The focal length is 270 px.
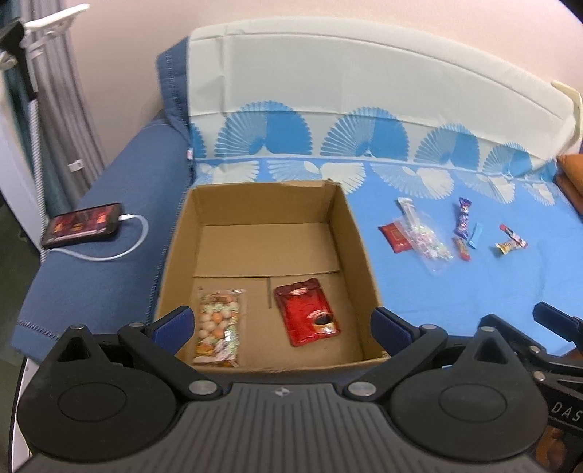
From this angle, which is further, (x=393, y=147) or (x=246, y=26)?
(x=393, y=147)

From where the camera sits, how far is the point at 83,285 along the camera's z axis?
0.30 meters

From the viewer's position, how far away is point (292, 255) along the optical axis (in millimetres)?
500

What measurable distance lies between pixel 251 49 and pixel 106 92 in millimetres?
596

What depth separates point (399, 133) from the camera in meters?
0.70

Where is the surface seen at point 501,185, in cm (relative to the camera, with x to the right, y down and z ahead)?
(74.5, -20.0, 69.5)

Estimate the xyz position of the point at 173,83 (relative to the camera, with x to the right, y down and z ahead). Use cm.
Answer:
(-29.2, -41.8, 57.7)

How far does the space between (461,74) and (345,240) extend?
2.207 ft

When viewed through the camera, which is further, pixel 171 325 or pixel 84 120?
pixel 84 120

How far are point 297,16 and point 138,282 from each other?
0.72 m

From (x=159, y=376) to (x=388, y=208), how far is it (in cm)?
64.6

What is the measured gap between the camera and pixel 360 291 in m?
0.38

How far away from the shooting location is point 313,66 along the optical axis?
1.925 feet

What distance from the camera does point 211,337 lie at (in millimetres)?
359

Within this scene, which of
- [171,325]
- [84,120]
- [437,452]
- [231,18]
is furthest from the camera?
[84,120]

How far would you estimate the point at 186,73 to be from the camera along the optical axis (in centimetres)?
56.7

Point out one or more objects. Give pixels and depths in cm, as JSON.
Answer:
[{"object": "blue fan-patterned bed", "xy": [456, 291], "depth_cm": 46.2}, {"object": "cardboard box", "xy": [359, 251], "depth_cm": 39.0}]

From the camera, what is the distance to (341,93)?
2.072 ft
